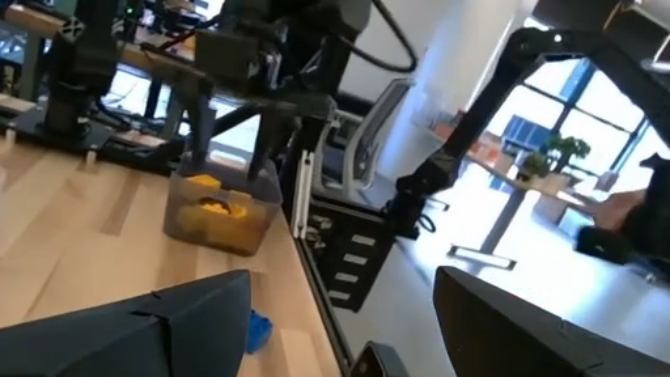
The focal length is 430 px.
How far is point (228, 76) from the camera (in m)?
0.351
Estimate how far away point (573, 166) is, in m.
3.348
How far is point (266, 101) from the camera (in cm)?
39.5
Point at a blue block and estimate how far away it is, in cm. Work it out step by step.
Position in the image: (261, 327)
Edge pixels: (257, 350), (262, 316)
Size in pixels = sqrt((262 - 257)**2 + (350 - 316)**2) = 34 px
True size ~ 3.1 cm
Depth = focal length * true size / size in pixels = 430 * 3.1 / 34 = 39.2 cm
